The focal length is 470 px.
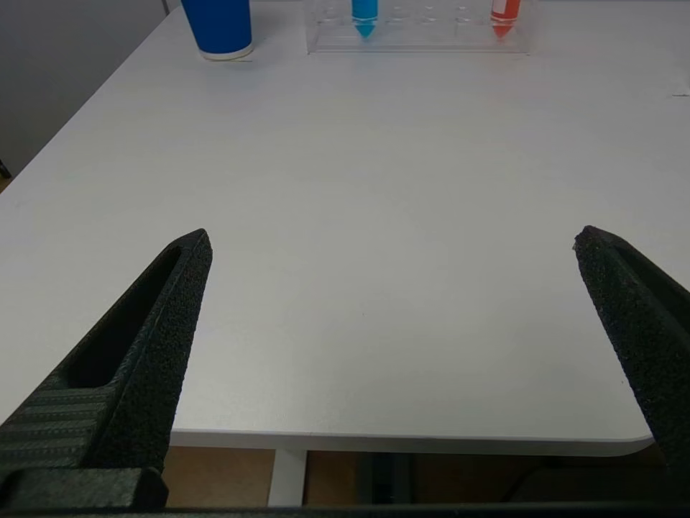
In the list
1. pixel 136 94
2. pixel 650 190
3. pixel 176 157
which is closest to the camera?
pixel 650 190

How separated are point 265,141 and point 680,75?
0.426 m

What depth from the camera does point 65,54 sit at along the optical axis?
2.539ft

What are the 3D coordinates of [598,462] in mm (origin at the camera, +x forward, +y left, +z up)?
(252, -141, -114)

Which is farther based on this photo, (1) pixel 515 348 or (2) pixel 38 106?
(2) pixel 38 106

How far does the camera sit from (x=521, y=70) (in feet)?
1.556

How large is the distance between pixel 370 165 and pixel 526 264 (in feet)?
0.502

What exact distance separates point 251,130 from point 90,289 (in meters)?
0.200

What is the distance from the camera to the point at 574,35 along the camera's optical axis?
51.7 cm

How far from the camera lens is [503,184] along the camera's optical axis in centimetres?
36.8

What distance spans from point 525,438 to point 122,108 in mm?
460

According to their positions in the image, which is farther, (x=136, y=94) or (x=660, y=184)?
(x=136, y=94)

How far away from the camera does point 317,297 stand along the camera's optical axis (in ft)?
0.994

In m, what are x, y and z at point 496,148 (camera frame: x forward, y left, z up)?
(0.398, -0.132, 0.096)

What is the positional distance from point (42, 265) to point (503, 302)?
320mm

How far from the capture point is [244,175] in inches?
15.45

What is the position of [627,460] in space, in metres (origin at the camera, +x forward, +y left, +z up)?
(0.251, -0.157, -0.112)

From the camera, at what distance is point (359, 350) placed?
0.275m

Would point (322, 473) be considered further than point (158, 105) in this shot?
No

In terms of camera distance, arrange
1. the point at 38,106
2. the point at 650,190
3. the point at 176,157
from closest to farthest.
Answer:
1. the point at 650,190
2. the point at 176,157
3. the point at 38,106

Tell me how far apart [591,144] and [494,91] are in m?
0.111

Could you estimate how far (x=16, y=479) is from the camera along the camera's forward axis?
0.063 meters

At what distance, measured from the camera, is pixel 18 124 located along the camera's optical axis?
2.978 feet
